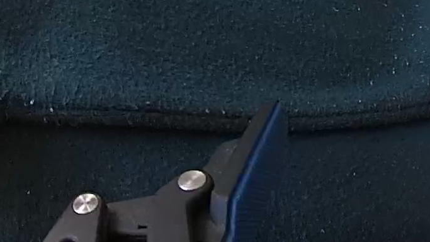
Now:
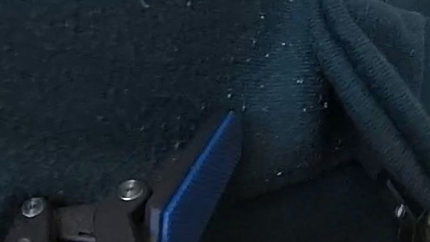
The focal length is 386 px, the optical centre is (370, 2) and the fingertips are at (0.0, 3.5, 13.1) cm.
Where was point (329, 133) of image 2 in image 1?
out of view
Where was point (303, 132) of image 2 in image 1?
out of view
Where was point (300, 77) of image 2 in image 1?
out of view
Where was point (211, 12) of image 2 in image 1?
[372, 13]
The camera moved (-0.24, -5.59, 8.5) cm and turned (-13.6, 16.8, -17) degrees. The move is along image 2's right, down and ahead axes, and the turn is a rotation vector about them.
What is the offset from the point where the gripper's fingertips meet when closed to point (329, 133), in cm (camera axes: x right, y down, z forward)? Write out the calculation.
Same point in image 1: out of view, so can't triangulate
Estimated depth ≈ 14.8 cm
Right of the camera ≈ -1.7 cm
Down from the camera ≈ 5.2 cm
Offset = (right, down, depth) - fingertips = (-1.7, 5.2, 14.8) - (0.0, 3.5, 13.1) = (-1.7, 1.7, 1.7) cm
Would closing now pinch that exact spot? no
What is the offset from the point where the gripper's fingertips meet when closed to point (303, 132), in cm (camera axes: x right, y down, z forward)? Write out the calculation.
Same point in image 1: out of view, so can't triangulate
Estimated depth ≈ 13.8 cm
Right of the camera ≈ -2.5 cm
Down from the camera ≈ 4.9 cm
Offset = (right, down, depth) - fingertips = (-2.5, 4.9, 13.8) - (0.0, 3.5, 13.1) = (-2.5, 1.4, 0.7) cm
Would closing now pinch that exact spot? maybe
